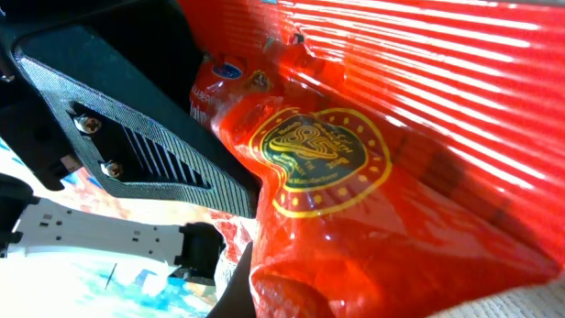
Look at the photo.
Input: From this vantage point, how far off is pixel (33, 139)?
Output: Approximately 11.4 centimeters.
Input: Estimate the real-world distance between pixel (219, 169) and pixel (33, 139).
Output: I'd say 8.3 centimeters.
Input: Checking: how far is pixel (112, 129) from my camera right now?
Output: Roughly 9.7 centimeters.
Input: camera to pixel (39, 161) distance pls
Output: Roughly 11.9 centimeters from the viewpoint.
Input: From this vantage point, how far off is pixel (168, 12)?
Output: Estimated at 11.8 centimeters.
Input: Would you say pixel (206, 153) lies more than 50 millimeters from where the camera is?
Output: yes
